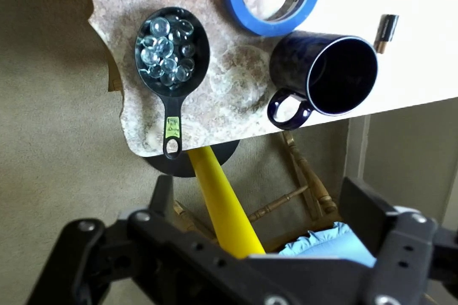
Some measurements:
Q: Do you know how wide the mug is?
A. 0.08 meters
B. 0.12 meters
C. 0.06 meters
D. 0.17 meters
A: A
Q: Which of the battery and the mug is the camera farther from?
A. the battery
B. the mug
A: A
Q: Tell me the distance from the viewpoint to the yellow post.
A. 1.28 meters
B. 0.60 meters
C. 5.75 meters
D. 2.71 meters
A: B
